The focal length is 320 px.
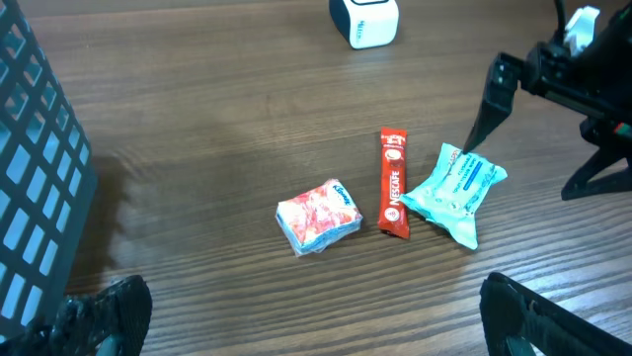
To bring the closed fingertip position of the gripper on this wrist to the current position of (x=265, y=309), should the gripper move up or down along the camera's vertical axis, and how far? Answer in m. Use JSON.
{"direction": "down", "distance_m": 0.080}

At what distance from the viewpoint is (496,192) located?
0.373 meters

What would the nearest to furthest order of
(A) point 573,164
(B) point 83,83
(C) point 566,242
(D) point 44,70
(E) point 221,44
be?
(D) point 44,70
(C) point 566,242
(A) point 573,164
(B) point 83,83
(E) point 221,44

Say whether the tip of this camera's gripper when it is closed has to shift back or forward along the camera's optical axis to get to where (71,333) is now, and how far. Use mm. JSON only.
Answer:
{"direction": "back", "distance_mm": 31}

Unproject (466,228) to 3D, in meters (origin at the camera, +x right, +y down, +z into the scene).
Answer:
(0.144, 0.048, 0.307)

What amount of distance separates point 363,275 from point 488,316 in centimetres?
21.9

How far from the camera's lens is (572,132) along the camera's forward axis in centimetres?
44.7

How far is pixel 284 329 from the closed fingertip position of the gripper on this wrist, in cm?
19.9

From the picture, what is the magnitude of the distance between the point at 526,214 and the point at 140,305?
0.390m

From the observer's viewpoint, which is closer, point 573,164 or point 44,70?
point 44,70

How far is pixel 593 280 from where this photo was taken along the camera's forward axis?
0.314 m

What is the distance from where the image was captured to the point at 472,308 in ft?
0.951

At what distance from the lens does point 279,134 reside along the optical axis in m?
0.406

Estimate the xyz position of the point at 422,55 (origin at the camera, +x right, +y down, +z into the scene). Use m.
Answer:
(0.177, -0.207, 0.538)

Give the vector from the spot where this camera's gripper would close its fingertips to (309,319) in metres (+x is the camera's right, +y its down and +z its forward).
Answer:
(-0.006, 0.088, 0.180)

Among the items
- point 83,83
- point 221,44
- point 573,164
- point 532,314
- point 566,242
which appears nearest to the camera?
point 532,314

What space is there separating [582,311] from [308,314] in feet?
0.832

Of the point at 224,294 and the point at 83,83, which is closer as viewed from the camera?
the point at 224,294

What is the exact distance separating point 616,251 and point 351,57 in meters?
0.421

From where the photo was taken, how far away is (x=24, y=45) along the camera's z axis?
0.224 m

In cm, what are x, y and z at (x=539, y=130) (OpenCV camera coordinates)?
(31.2, -6.8, 44.5)

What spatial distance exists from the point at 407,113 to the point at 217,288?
32.9 centimetres

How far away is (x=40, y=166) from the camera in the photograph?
233 mm

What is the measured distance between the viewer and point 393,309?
0.285m

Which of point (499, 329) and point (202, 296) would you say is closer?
point (499, 329)

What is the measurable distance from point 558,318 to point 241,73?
47.9 cm

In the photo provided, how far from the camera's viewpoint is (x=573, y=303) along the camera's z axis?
0.298 m
